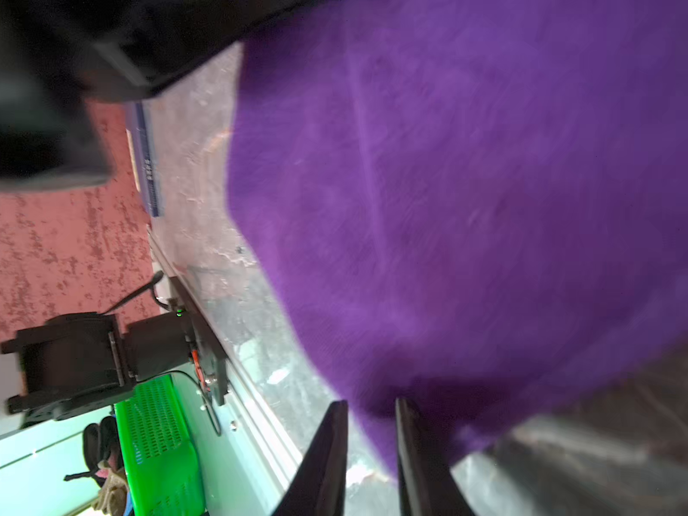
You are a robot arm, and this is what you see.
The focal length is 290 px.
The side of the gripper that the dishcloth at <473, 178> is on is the right.
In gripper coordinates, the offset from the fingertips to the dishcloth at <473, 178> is 2.5 cm right, 7.2 cm up and 0.8 cm forward.
